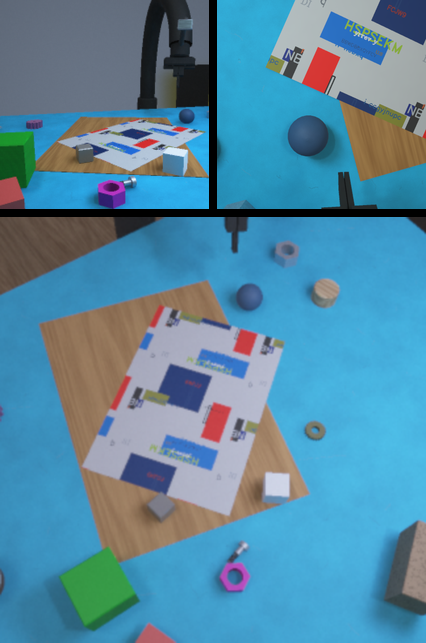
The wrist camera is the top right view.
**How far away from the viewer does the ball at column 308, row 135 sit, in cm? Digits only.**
20.9

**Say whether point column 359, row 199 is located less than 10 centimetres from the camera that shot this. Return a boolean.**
false

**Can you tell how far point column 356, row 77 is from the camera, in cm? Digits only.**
24.9

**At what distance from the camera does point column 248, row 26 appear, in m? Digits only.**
0.248

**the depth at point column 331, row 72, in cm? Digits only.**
24.8

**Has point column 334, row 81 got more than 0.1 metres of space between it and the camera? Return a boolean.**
true

